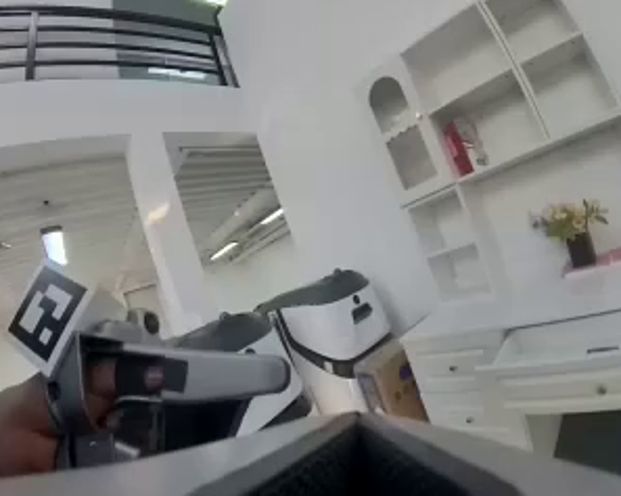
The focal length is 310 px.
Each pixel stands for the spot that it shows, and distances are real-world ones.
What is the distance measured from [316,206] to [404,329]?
3.264ft

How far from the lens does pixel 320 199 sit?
2.105m

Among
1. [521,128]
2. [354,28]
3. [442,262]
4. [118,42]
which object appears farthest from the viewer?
[118,42]

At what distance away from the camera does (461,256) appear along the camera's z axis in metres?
1.482

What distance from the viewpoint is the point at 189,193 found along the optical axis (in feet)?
11.695

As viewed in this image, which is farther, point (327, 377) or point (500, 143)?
point (327, 377)

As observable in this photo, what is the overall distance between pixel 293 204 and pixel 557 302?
1.828 metres

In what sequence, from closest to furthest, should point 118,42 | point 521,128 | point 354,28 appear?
point 521,128, point 354,28, point 118,42

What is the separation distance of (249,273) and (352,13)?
4.899 m

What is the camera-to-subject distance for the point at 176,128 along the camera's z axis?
208.8cm

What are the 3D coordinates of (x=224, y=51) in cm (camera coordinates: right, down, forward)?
(-83.6, -180.1, 270.9)

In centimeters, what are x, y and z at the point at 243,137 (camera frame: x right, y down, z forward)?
(-54.4, -87.6, 248.9)

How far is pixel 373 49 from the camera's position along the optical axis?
1586mm

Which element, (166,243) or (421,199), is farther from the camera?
(166,243)

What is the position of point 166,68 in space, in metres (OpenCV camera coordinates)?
(-1.220, -1.465, 2.395)

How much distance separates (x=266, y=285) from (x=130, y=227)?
262.3 cm

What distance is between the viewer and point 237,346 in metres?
1.136

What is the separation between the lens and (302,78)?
79.25 inches

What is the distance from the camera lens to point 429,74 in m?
1.395

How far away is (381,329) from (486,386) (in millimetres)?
964

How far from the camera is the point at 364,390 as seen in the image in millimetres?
1246

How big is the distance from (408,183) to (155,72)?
2304 mm
